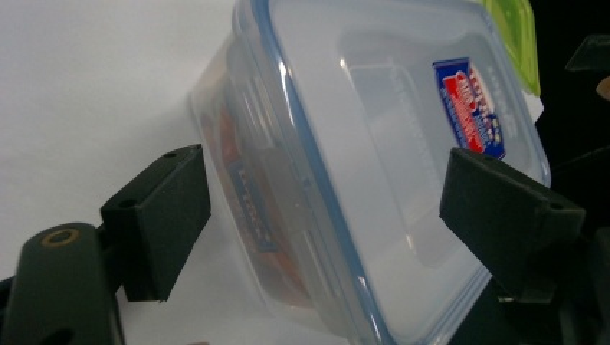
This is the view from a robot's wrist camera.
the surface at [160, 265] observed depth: 72 millimeters
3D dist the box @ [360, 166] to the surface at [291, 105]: 26 millimeters
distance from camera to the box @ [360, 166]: 89 millimeters
